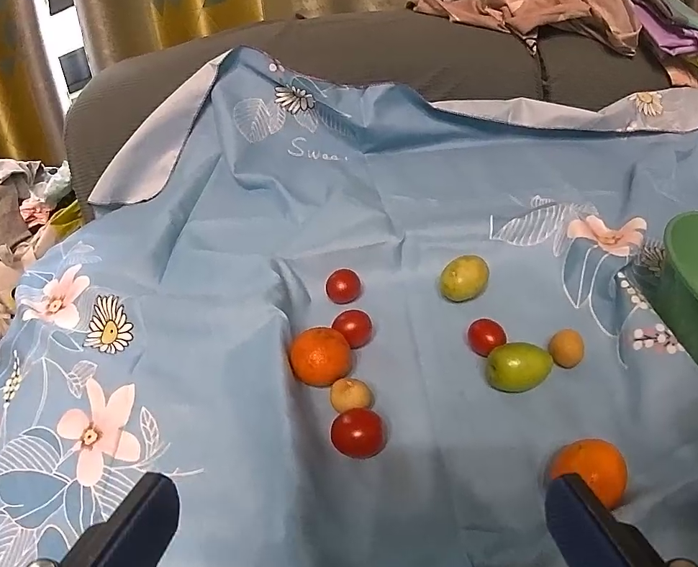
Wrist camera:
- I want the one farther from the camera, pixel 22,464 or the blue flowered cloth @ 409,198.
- Probably the blue flowered cloth @ 409,198.
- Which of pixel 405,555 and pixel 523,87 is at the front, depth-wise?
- Pixel 405,555, by the look of it.
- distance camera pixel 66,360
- I'd estimate 32 cm.
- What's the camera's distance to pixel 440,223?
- It's 40 cm away.
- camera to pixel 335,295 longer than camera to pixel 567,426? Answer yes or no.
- yes
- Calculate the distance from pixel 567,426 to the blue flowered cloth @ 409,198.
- Close to 31 cm.
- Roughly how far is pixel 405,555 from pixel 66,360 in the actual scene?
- Approximately 31 cm.
